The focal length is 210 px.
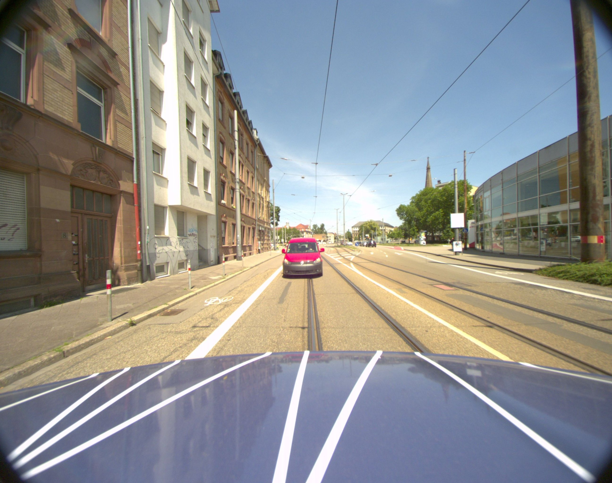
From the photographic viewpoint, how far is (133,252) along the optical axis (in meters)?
8.27

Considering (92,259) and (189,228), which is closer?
(92,259)

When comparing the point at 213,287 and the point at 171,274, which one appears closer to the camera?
the point at 213,287

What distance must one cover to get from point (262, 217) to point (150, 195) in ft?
77.2

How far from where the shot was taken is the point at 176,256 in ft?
35.9

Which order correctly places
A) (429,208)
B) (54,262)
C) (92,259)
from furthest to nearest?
(429,208)
(92,259)
(54,262)

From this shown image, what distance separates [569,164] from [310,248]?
17.0m

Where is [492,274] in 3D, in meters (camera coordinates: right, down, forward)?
(8.70, 1.43, 10.10)

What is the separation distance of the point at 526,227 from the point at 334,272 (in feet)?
56.9

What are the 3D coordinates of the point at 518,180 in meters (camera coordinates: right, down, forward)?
(15.86, -4.74, 16.10)

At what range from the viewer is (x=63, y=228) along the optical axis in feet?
19.4

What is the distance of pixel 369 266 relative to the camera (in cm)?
1350

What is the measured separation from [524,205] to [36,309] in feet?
90.9

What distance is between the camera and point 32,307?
16.9 ft

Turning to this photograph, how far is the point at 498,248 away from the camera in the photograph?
21431 mm

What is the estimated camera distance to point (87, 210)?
22.7ft

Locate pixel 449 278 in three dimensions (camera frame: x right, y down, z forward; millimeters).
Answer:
(5890, 1446, 8905)

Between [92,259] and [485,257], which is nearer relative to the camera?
[92,259]

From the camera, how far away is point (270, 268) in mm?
14428

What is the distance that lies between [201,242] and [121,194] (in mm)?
6797

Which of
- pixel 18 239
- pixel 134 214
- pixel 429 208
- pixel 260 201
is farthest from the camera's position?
pixel 429 208

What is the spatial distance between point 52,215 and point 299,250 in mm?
9017

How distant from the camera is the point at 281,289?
7730 millimetres
